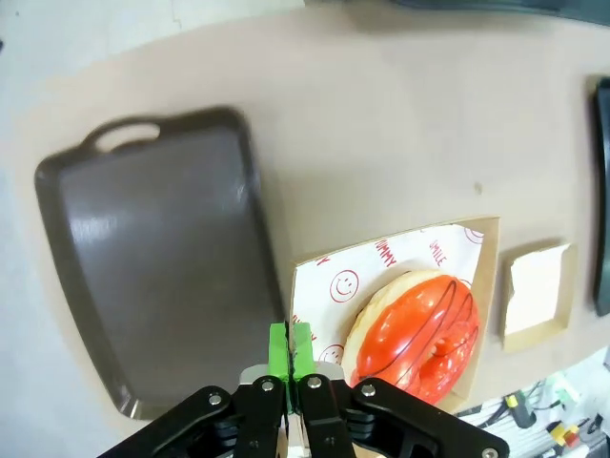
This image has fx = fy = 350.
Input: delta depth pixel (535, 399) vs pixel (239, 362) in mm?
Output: 210 mm
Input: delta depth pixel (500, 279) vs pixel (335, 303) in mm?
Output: 260 mm
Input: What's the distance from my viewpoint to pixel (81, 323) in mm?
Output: 402 mm
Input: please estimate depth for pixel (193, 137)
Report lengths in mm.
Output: 360 mm
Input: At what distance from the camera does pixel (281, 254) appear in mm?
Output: 397 mm
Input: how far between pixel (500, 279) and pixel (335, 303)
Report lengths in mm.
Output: 370 mm
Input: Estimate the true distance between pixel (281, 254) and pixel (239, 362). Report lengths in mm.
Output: 154 mm
